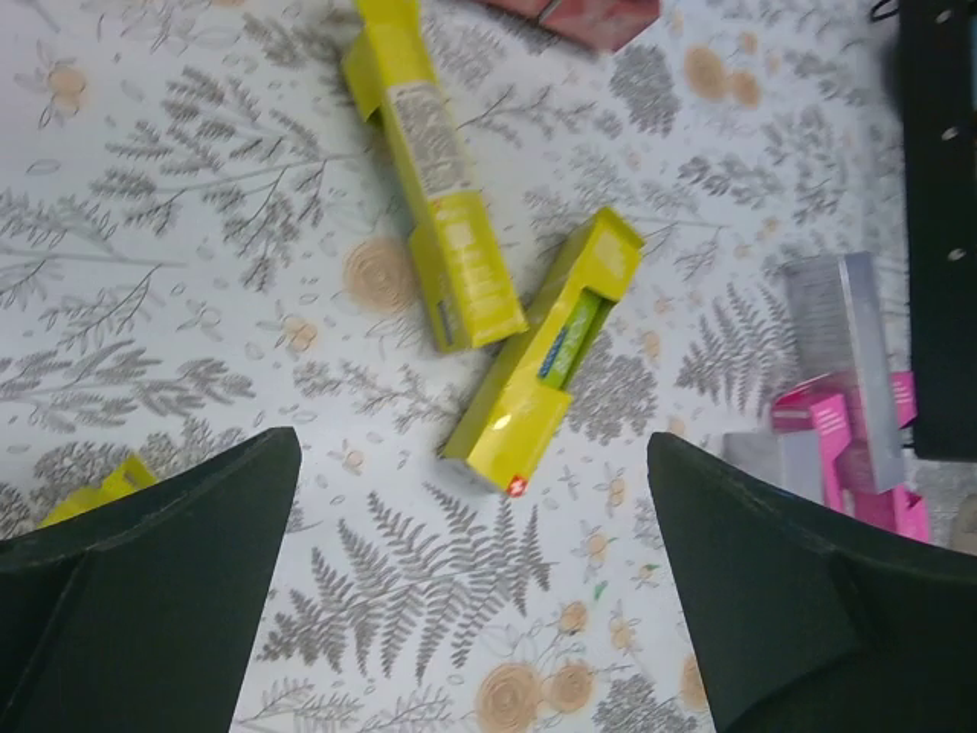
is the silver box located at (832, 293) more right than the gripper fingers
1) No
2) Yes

2

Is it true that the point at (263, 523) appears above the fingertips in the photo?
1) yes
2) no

2

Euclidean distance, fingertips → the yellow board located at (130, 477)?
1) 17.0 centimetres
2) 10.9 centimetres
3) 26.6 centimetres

1

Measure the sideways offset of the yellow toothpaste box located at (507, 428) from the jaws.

1.6 centimetres to the right.

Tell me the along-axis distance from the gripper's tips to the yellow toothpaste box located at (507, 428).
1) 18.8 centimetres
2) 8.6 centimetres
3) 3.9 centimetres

2

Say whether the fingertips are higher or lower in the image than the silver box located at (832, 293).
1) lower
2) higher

1

